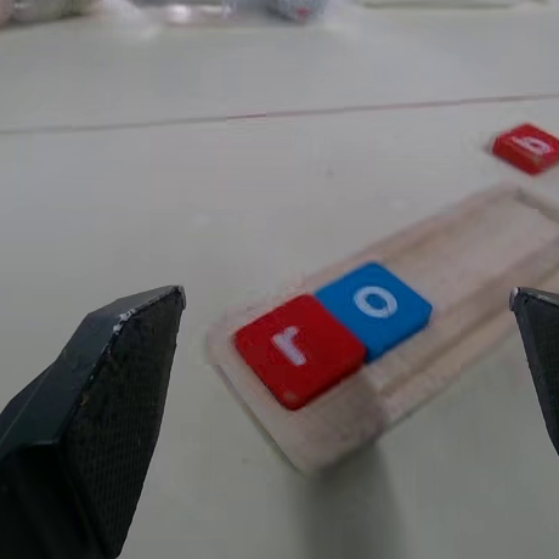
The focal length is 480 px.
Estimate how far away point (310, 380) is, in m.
0.139
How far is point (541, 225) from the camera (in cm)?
21.8
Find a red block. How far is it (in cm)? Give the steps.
Position in the image: (298, 349)
Endpoints: (258, 376), (339, 322)
Apparent size = sqrt((339 - 258)^2 + (376 - 322)^2) = 97 px
Real size: about 3.1 cm
Depth = focal length * real size / apparent size = 480 * 3.1 / 97 = 15.3 cm
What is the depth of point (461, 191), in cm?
23.4
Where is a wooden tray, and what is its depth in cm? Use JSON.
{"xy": [503, 240], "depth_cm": 20.8}
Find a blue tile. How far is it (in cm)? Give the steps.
Position in the image: (371, 300)
Endpoints: (350, 272), (405, 338)
Apparent size = sqrt((405 - 350)^2 + (338 - 272)^2) = 86 px
Real size: about 3.0 cm
Depth = focal length * real size / apparent size = 480 * 3.0 / 86 = 16.7 cm
